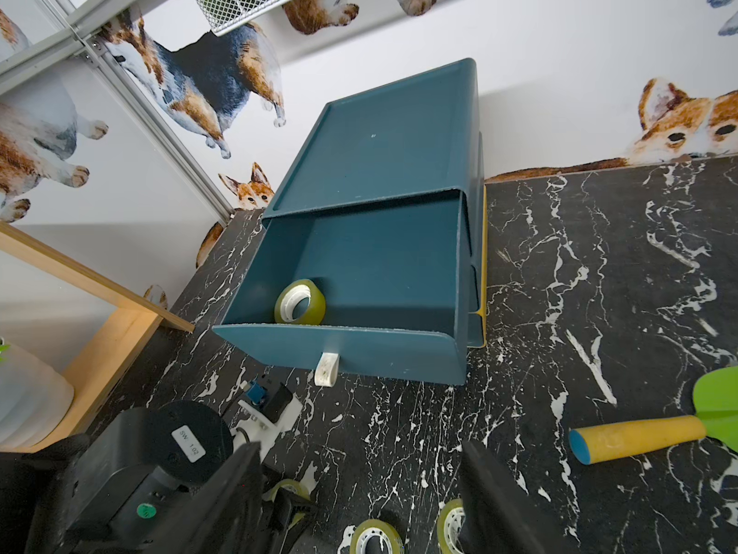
Input: What's the z-distance of the spot at pixel (657,512) from the camera in cm?
Output: Measured from the camera, the spot at pixel (657,512) is 25.1 centimetres away.
Input: How far away does the matching roll near (299,303) sit from the point where this was shot in cm?
Output: The matching roll near (299,303) is at a depth of 30.7 centimetres.
Input: Is the spot at pixel (644,166) nearer the camera than the drawer near (363,356), or is it the reverse?
Output: Between the spot at pixel (644,166) and the drawer near (363,356), the one that comes first in depth is the drawer near (363,356).
Input: Please identify which of the spot at pixel (444,435) and the spot at pixel (658,160) is nearest the camera.
Output: Checking the spot at pixel (444,435) against the spot at pixel (658,160), the one with less depth is the spot at pixel (444,435).
